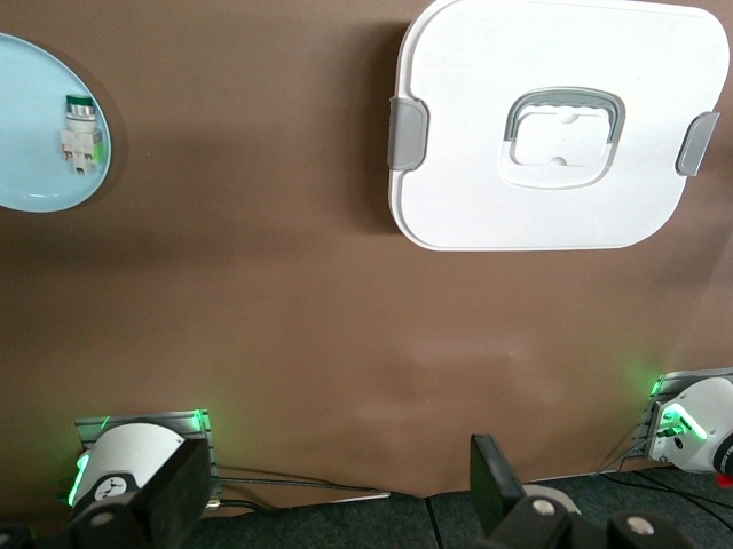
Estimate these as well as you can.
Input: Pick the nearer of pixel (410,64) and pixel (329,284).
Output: Pixel (410,64)
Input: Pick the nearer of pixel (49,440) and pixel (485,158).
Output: Pixel (485,158)
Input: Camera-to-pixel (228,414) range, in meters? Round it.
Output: 0.72 m
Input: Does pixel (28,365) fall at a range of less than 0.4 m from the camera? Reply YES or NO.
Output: NO
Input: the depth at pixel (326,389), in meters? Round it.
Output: 0.73 m
